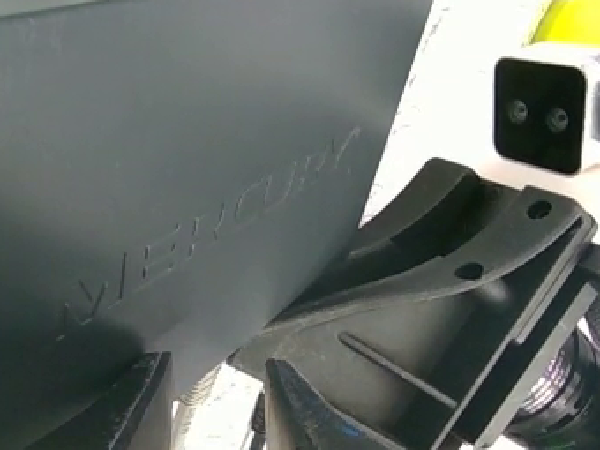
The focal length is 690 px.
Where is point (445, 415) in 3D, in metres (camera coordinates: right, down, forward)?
(0.046, 0.061, 0.224)

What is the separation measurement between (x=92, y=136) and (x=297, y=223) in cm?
9.5

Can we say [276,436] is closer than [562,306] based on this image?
Yes

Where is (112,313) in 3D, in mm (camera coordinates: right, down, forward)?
(-34, 16, 122)

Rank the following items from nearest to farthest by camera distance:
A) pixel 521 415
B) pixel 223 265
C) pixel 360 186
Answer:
pixel 223 265 < pixel 360 186 < pixel 521 415

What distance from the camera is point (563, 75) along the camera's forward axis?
26.1cm

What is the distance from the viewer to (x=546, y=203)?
9.49 inches

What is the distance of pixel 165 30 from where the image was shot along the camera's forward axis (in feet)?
0.334

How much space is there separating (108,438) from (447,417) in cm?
15.6

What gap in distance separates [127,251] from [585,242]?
17.1cm

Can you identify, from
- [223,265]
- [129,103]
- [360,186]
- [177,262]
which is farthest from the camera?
[360,186]

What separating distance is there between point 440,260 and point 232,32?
0.134 metres

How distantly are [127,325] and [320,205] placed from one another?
0.081 m

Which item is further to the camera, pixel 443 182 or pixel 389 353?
pixel 443 182

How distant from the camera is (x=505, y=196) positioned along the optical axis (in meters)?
0.265

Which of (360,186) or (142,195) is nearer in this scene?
(142,195)

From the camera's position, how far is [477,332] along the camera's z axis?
0.231 meters

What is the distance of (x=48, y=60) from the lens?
0.275ft

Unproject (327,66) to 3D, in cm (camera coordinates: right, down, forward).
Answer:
(0.6, -3.5, 15.8)

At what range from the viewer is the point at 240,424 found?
0.303 meters

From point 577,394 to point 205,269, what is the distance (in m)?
0.192

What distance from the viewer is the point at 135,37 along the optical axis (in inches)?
3.79

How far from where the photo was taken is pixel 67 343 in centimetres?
11.3
